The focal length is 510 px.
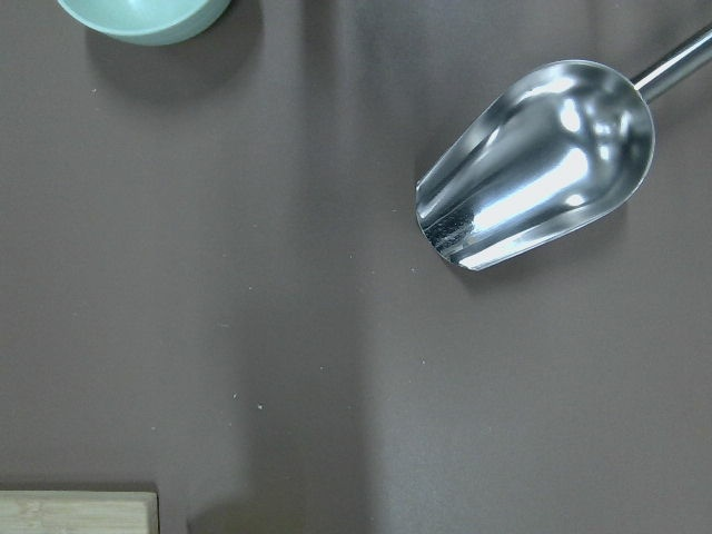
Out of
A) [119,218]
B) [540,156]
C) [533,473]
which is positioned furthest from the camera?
[119,218]

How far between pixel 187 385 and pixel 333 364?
0.11 m

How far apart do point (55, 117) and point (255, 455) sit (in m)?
0.29

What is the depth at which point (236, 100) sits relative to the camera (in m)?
0.37

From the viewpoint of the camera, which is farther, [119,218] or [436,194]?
[119,218]

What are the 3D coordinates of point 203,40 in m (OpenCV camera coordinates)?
(-0.113, -0.165, 0.377)

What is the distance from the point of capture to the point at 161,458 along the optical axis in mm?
368

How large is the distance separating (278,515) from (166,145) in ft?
0.91

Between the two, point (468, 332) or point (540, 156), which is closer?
point (540, 156)

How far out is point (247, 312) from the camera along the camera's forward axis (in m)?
0.37

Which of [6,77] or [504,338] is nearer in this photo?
[504,338]

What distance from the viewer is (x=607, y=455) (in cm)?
34.1

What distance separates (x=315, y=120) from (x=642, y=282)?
24.9 cm

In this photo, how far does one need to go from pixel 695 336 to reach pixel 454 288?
160mm

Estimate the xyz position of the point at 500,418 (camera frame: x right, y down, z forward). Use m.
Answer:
(0.096, 0.104, 0.348)

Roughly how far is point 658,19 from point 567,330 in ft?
0.72

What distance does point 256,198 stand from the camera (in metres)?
0.37

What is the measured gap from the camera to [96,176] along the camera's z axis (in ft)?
1.25

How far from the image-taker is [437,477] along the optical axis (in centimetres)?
35.0

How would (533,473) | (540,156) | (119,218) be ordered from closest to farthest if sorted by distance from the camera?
(540,156) → (533,473) → (119,218)

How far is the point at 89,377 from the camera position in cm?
37.5

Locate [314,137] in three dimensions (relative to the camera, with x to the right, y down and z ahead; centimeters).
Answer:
(-3.1, -9.1, 36.6)

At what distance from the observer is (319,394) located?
36.0cm
